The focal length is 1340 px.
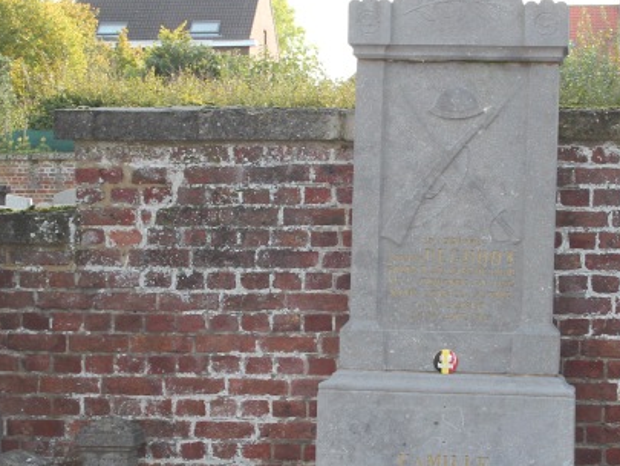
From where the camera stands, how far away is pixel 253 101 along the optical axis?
16315 mm

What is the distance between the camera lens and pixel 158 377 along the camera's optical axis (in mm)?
5768

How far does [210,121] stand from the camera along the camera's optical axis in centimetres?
567

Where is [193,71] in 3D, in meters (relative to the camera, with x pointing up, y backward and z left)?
(3.50, -29.47, 2.50)

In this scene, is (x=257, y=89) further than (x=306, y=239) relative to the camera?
Yes

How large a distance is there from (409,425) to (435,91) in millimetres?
1301

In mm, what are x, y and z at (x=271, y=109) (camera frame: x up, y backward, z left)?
(524, -5749, 160)

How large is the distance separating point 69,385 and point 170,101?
12.7 metres

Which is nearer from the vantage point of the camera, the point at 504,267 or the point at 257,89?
the point at 504,267

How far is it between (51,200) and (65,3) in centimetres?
2324

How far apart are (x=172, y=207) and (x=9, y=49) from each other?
31099mm

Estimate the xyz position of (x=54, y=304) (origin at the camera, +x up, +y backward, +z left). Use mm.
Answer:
(-304, -5840, 1085)

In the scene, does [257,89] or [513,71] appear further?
[257,89]

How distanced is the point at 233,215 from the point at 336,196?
44 centimetres

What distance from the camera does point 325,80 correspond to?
20745 millimetres

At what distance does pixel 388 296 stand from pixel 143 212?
1173mm

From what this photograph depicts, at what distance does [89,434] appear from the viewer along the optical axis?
18.3 ft

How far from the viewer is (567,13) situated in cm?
518

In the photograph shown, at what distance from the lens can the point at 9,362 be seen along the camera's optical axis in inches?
231

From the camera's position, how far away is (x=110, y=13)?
55.8 metres

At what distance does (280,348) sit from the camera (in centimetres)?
568
